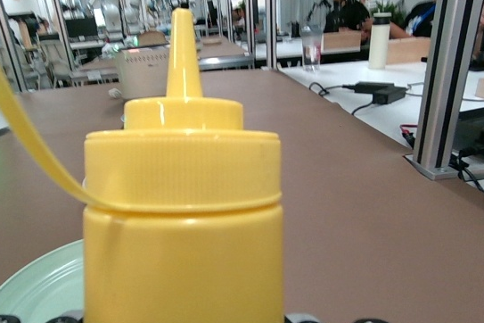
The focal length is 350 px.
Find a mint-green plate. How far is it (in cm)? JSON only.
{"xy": [45, 290], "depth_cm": 35.1}
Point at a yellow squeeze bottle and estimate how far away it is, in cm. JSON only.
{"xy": [184, 259], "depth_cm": 7.9}
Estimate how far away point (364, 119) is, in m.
0.84
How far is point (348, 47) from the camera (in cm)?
229.3
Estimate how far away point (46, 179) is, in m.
0.64
